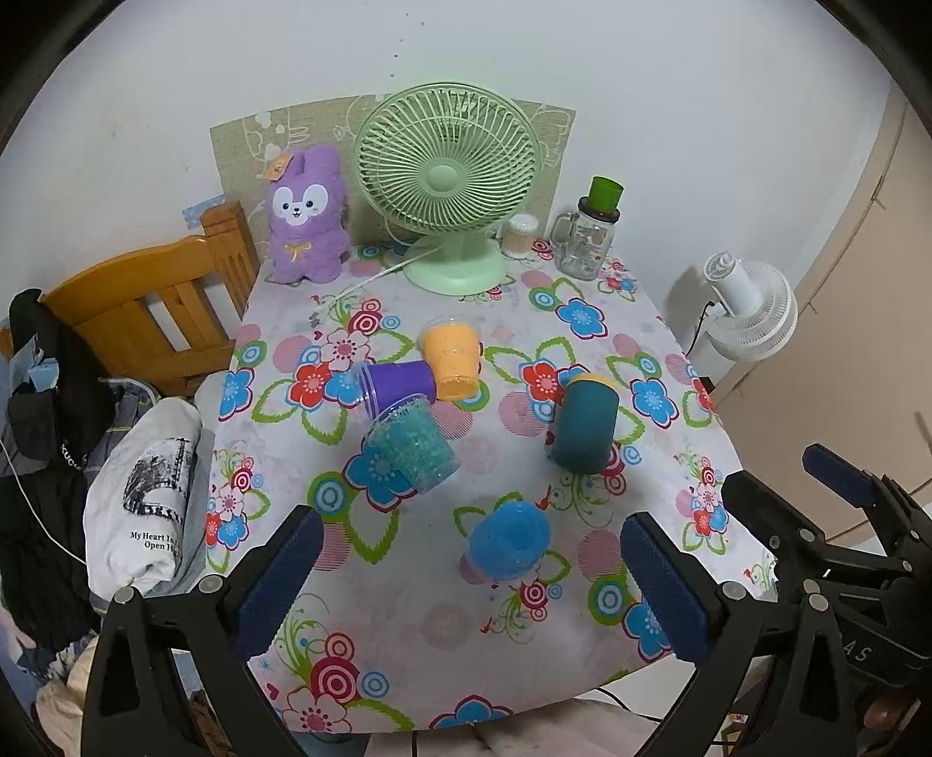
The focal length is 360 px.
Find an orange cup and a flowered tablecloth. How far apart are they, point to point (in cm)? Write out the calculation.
Orange cup: pixel (449, 360), depth ~ 39.5 cm
Flowered tablecloth: pixel (525, 653), depth ~ 28.5 cm
Offset across the image ~ 30.0 cm
Depth offset = 39.5 - 28.5 = 11.0 cm
Distance = sqrt(offset across the image**2 + depth offset**2) = sqrt(30.0**2 + 11.0**2) = 32.0 cm
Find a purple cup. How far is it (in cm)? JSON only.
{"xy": [401, 385], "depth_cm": 36.5}
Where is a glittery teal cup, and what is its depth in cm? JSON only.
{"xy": [410, 450], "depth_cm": 33.1}
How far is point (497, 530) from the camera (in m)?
0.274
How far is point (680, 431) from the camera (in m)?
0.442
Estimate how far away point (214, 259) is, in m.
0.474
